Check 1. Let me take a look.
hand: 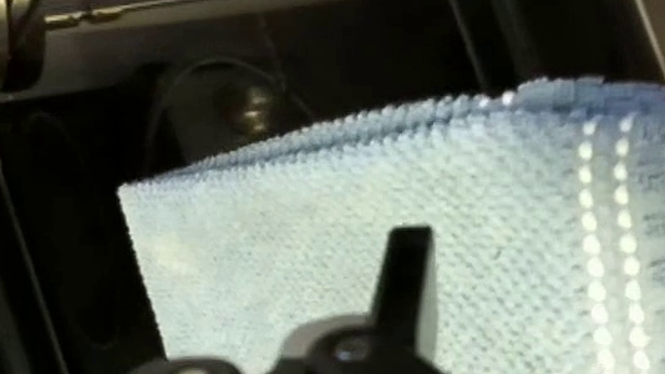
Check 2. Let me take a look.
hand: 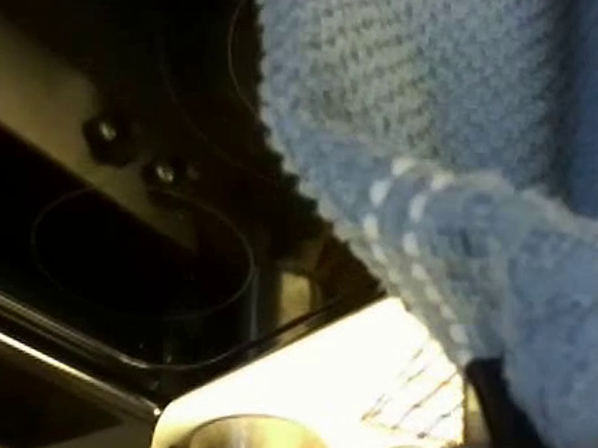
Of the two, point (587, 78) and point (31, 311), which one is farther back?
point (31, 311)
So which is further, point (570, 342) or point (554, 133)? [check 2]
point (554, 133)
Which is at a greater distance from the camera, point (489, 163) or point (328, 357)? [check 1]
point (489, 163)
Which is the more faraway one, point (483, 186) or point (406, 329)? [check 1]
point (483, 186)
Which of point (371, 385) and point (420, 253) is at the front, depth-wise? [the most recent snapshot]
point (420, 253)
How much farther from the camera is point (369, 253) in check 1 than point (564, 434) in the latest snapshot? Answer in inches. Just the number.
6.2
